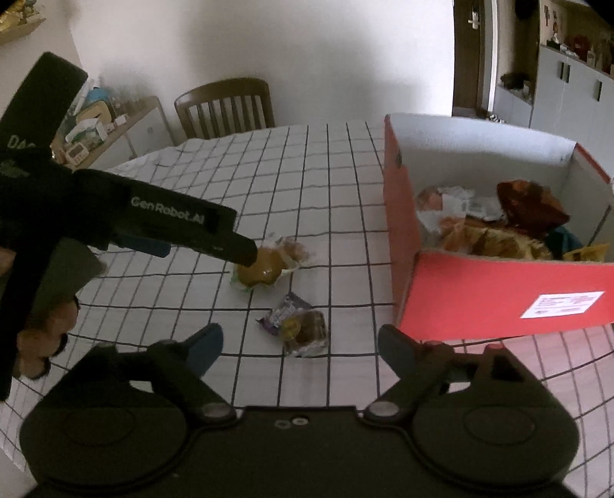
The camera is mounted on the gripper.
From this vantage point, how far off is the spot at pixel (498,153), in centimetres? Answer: 27cm, roughly.
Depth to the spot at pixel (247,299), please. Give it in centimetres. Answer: Estimated at 27cm.
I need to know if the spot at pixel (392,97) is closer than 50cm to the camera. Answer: No
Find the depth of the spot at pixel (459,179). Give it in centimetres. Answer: I'd say 31cm.
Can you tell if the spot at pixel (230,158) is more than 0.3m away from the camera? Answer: Yes
